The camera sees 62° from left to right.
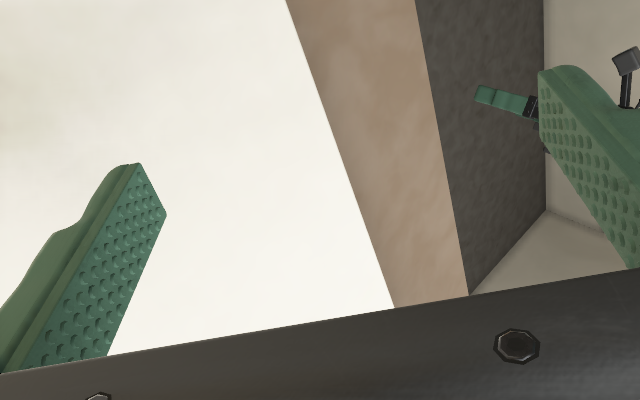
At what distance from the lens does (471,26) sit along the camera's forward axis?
155.1 centimetres

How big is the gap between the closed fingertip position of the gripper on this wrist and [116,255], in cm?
6.5

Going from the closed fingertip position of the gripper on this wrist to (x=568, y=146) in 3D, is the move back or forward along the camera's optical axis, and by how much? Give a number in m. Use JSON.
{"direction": "back", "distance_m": 0.027}

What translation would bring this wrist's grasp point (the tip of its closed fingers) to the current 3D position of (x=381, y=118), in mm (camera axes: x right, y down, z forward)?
(37, -40, 205)

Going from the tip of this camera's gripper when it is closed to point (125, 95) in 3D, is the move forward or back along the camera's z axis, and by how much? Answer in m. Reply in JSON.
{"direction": "forward", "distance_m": 0.035}

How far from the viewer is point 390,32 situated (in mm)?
332

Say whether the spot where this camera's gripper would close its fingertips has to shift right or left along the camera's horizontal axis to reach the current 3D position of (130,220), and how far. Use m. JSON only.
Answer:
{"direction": "left", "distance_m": 0.054}

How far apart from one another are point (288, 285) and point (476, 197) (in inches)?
69.77

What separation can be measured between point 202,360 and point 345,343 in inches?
0.73

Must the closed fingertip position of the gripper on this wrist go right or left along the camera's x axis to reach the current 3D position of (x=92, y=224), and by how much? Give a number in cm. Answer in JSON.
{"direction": "left", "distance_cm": 6.0}

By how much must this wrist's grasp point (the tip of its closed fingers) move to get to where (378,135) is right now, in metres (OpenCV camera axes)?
(0.035, -0.029, 0.210)

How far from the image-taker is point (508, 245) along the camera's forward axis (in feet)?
7.55

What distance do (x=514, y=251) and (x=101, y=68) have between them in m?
2.34

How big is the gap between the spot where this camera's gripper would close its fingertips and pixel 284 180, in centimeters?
10.3

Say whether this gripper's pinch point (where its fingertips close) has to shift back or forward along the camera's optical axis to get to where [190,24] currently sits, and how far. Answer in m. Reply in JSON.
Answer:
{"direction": "forward", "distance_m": 0.041}

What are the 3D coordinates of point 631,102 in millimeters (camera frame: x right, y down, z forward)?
(1021, -320, 1756)

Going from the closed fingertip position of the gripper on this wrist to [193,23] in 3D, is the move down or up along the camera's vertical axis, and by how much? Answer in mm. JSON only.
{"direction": "up", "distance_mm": 49}

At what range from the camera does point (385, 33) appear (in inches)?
12.99

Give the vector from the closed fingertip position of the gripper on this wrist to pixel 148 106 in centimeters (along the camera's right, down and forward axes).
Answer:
(-6.7, -2.0, 4.2)

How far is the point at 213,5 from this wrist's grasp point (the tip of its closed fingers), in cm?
8.4
